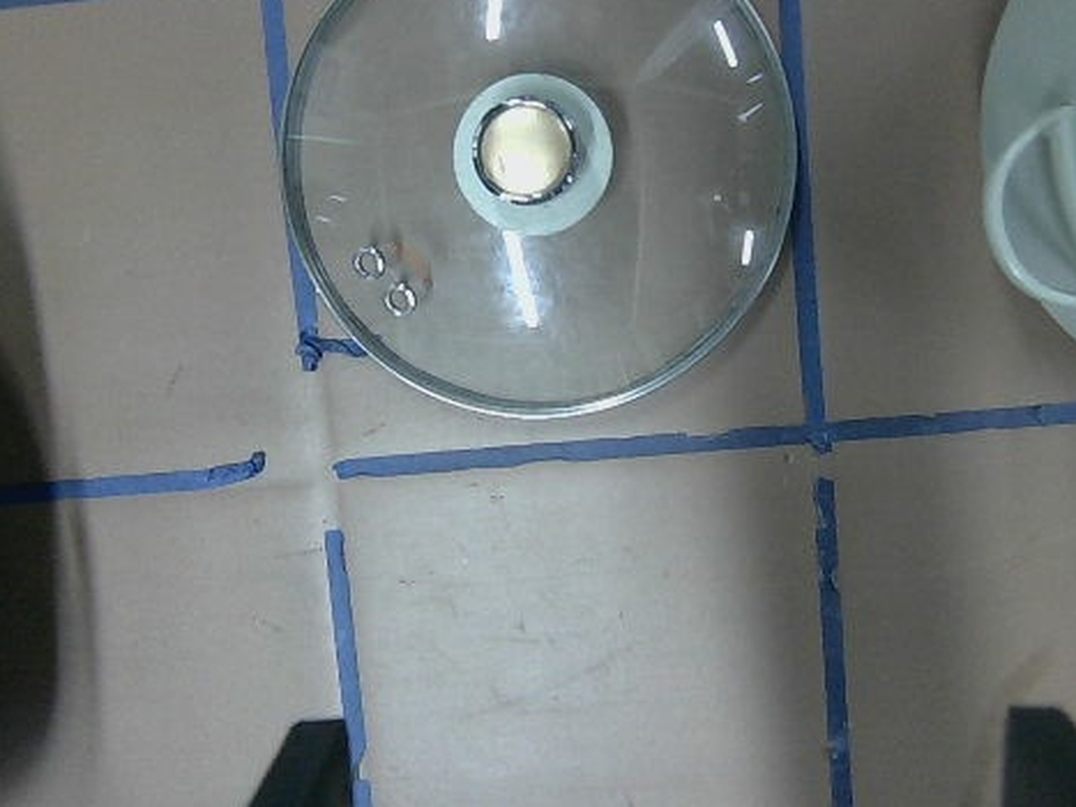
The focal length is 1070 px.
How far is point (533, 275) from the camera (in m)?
0.507
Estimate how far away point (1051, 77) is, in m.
0.383
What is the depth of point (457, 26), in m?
0.495
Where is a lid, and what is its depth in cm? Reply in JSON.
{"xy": [542, 134], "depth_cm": 43.9}
